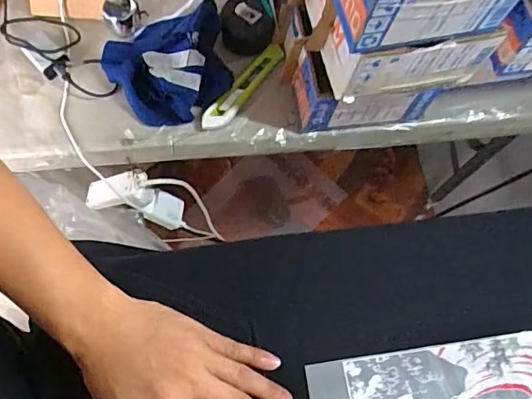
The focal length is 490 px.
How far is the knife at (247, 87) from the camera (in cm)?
61.4
